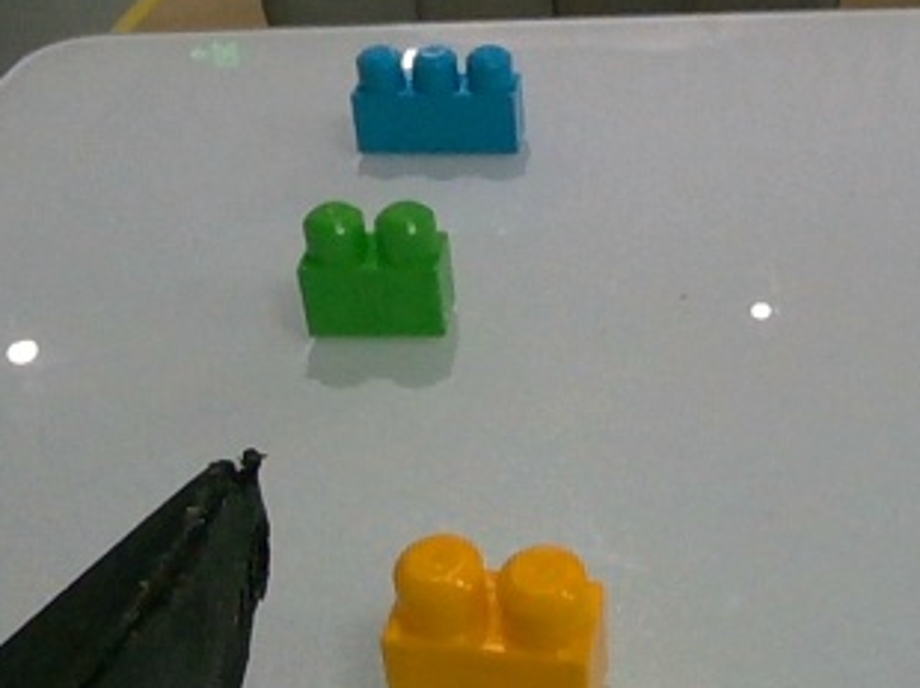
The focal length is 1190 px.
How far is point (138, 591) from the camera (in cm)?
8.1
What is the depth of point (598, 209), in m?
0.644
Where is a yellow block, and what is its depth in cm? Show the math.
Position in the image: (500, 650)
Endpoints: (388, 622), (603, 649)
Span in pixels = √((603 − 388)² + (649 − 622)²) = 217 px
Real span ≈ 6.5 cm
Depth = focal length × real span ÷ span in pixels = 1190 × 6.5 ÷ 217 = 35.6 cm
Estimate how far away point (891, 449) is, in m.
0.476
